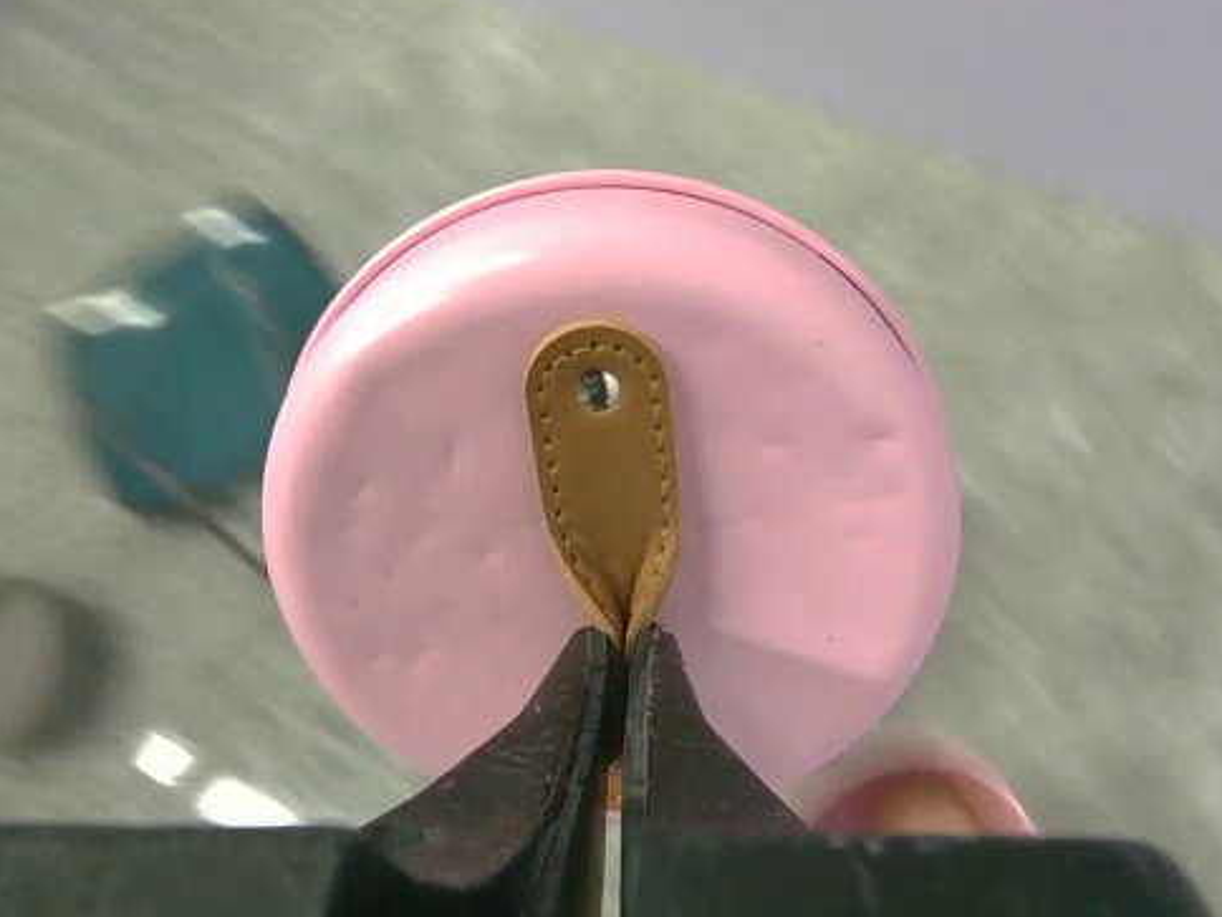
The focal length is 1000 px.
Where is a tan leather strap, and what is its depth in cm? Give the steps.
Pixel: (594, 387)
Edges: (543, 495), (674, 478)
Span in pixels = sqrt((674 - 543)^2 + (495 - 478)^2) = 132 px
Physical span ≈ 1.8 cm
Depth = focal length * physical span / span in pixels = 1000 * 1.8 / 132 = 13.6 cm
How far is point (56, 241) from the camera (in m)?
0.728
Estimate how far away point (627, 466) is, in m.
0.132
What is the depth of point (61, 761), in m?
0.602
